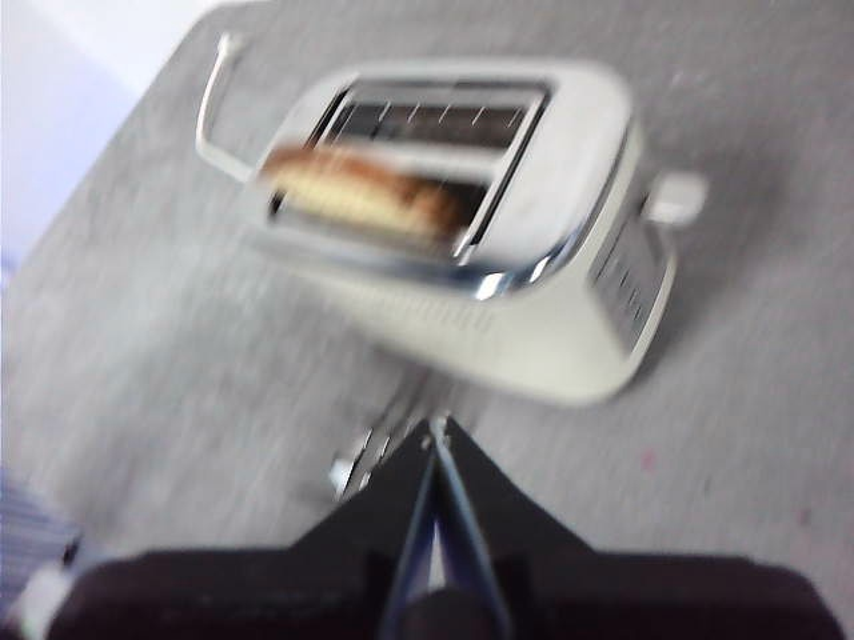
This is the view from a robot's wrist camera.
Robot, how far forward along the approach axis is the toaster at (561,335) from your fingertips? Use centimeters. -> 19.8 cm
The button at (674,199) closer than 10 cm to the fingertips? Answer yes or no. -> no
How far must I translate sideways so my jaws align with the toaster at (561,335)? Use centimeters. -> 6.7 cm to the right
